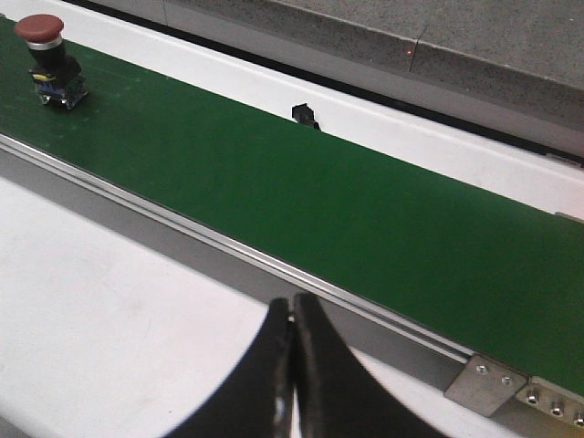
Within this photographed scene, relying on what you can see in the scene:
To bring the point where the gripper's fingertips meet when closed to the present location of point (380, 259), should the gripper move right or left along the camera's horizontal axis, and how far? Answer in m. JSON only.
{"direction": "right", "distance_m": 0.062}

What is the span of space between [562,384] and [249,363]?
0.26 meters

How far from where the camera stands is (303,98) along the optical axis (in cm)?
56.8

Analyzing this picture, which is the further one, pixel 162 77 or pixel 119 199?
pixel 162 77

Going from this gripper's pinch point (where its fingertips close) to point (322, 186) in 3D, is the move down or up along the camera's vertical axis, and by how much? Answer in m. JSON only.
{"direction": "up", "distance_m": 0.050}

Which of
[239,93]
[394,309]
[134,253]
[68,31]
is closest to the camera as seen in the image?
[394,309]

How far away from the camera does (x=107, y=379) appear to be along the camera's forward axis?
323mm

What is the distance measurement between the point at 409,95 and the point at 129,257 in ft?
1.21

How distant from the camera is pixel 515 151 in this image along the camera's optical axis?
0.51m

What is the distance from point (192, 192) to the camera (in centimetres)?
35.4

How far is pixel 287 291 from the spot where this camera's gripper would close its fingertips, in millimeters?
253

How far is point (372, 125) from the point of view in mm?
538

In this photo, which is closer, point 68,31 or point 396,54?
point 396,54

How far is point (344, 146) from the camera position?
40.3 centimetres

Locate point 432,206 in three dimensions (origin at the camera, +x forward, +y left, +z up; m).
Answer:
(0.359, -0.114, 0.001)

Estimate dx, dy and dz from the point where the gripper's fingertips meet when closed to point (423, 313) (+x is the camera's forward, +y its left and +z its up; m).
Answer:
(0.177, -0.085, -0.036)

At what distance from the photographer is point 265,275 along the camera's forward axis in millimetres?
378

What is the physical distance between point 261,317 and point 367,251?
104 mm

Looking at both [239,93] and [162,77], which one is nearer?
[162,77]

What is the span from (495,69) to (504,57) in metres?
0.02

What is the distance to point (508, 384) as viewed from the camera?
0.28 meters

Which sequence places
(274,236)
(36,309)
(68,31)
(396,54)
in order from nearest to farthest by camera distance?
1. (274,236)
2. (36,309)
3. (396,54)
4. (68,31)

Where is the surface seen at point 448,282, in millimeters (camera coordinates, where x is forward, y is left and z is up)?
(311, -110, -51)

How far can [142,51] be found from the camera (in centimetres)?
62.3

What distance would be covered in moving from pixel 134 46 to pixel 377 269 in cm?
49.7

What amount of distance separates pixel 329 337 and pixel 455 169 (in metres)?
0.44

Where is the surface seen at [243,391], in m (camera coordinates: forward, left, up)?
(0.072, 0.007, -0.029)
